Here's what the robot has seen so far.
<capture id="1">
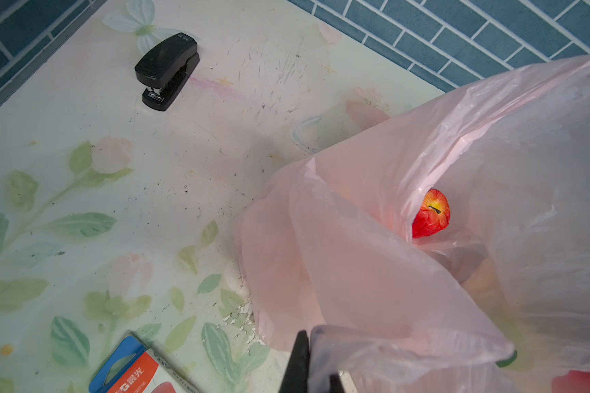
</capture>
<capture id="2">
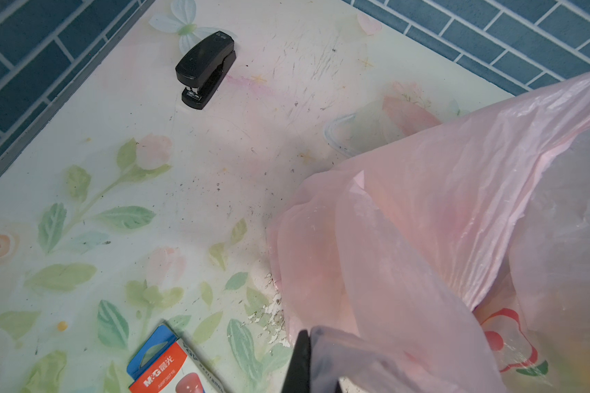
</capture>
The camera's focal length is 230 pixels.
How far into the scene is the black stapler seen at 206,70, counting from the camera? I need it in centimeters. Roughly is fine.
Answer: 29
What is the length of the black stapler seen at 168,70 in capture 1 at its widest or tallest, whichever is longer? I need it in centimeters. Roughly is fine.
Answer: 10
